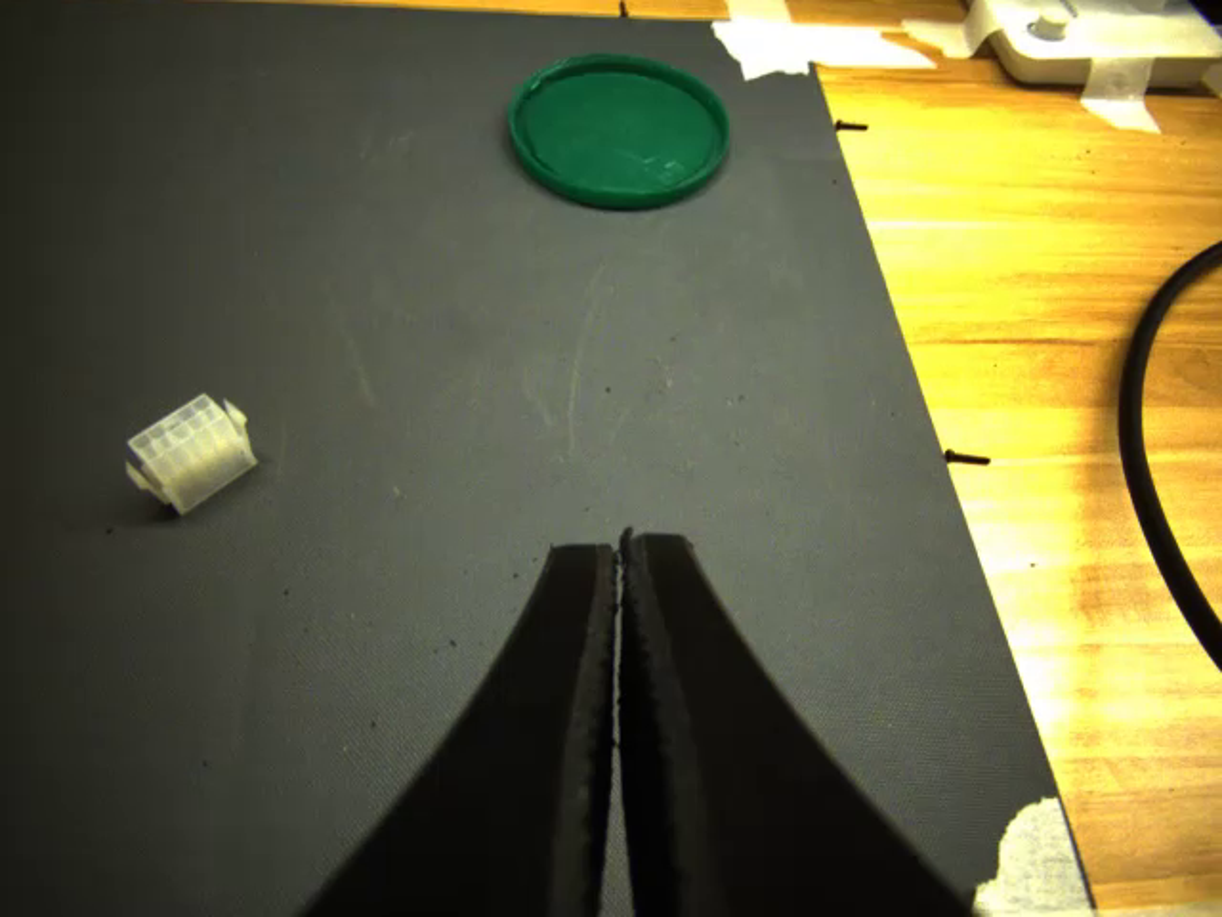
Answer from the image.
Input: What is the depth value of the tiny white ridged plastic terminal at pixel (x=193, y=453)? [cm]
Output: 27.4
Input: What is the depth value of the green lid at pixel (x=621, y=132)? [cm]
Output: 39.0
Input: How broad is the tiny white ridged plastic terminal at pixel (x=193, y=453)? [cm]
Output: 2.9
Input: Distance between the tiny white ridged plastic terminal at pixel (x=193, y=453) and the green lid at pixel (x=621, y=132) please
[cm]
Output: 18.8
